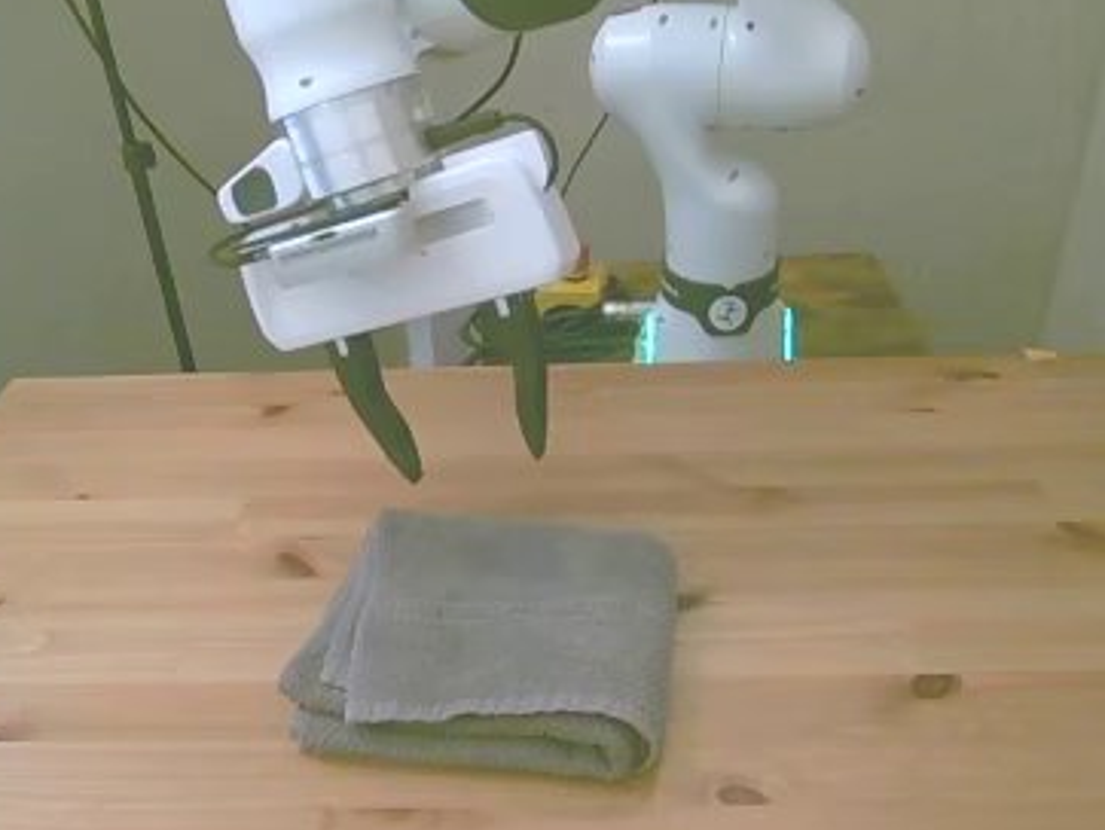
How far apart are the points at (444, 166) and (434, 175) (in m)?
0.007
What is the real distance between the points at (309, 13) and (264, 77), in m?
0.05
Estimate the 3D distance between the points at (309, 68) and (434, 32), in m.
0.08
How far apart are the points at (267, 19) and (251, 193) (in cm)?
9.8
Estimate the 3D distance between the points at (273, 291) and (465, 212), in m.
0.14
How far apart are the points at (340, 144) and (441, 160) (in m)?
0.06
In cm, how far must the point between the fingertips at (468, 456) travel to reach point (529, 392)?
6.2
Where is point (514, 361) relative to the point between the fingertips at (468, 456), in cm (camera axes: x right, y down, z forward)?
2.9, -5.4, -5.0
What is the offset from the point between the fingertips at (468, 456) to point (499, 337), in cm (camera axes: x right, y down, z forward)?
2.0, -6.7, -5.3
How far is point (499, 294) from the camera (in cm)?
66.9
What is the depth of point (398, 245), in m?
0.67
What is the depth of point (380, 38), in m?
0.63
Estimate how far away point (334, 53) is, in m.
0.62
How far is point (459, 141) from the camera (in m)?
0.65
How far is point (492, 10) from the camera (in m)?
0.62
